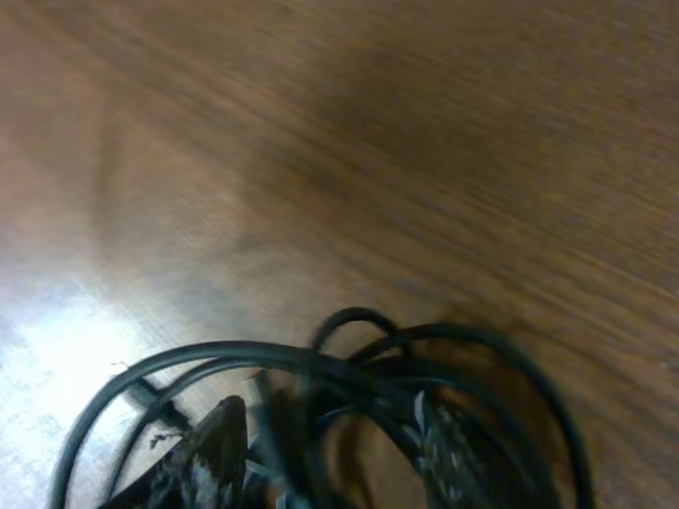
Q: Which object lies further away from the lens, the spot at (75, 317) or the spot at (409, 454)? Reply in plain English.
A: Looks like the spot at (75, 317).
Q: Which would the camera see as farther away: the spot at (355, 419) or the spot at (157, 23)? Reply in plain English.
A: The spot at (157, 23) is farther.
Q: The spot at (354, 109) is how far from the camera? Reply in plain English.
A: Roughly 15.7 centimetres.
